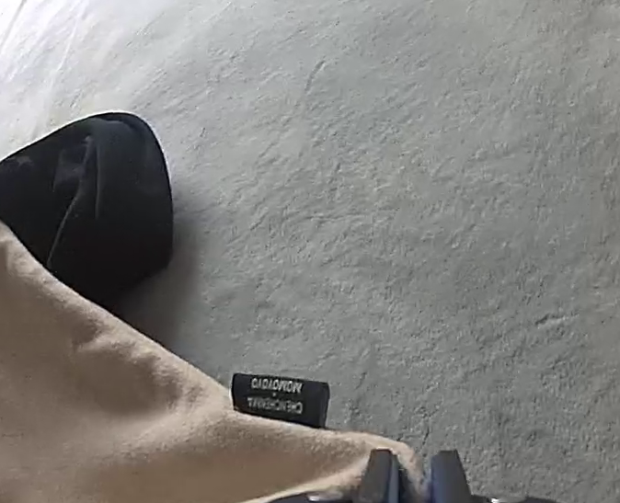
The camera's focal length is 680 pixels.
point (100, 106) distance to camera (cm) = 48.6
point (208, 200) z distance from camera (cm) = 32.9
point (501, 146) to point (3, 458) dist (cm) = 23.4
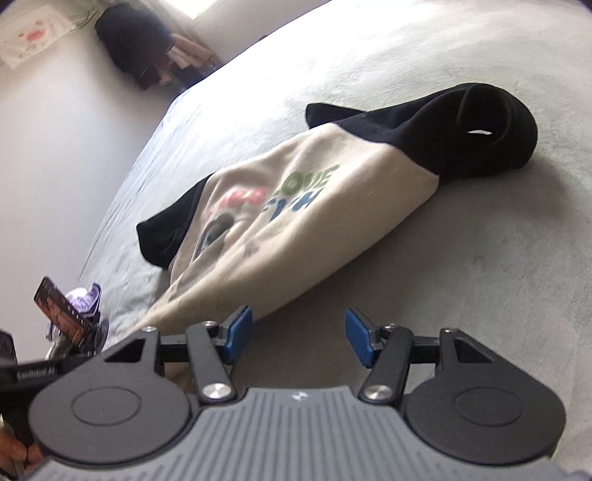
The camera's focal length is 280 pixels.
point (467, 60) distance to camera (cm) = 24.4
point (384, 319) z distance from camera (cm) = 17.4
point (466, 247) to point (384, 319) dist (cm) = 7.5
